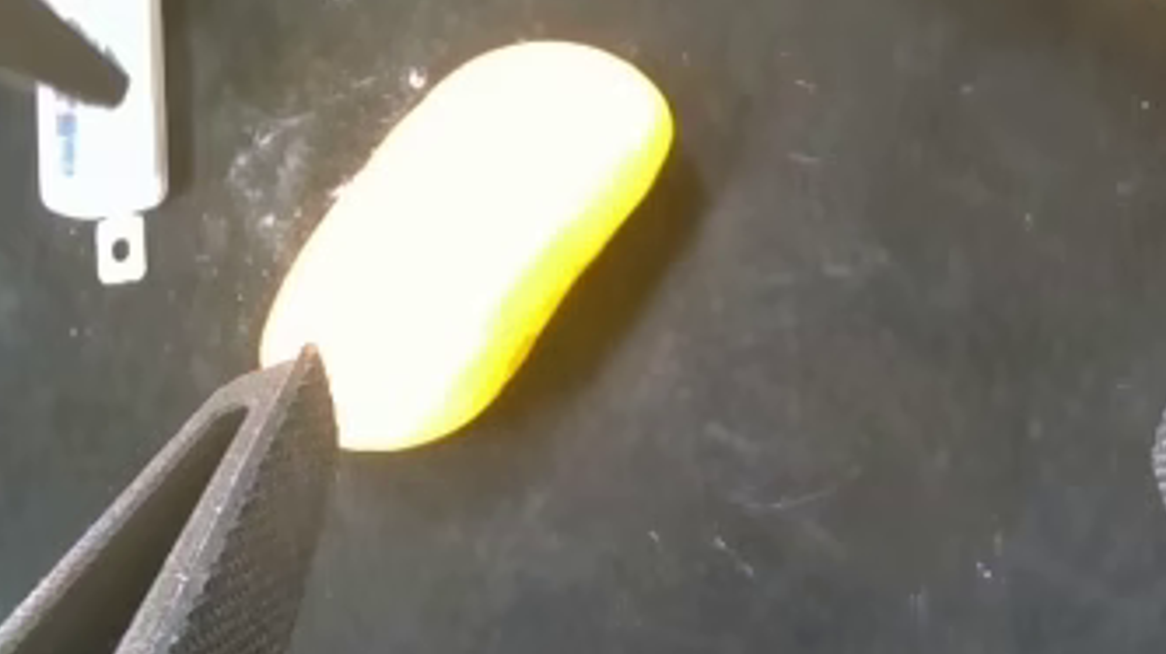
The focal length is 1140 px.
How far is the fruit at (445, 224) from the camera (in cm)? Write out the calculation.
True size ≈ 6.0 cm
Edge pixels: (366, 166), (557, 307)
Apparent size = sqrt((557 - 366)^2 + (307 - 166)^2) = 237 px
Depth = focal length * true size / apparent size = 1140 * 6.0 / 237 = 28.9 cm
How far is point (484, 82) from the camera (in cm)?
27.8
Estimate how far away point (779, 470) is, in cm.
28.8
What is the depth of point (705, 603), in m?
0.292
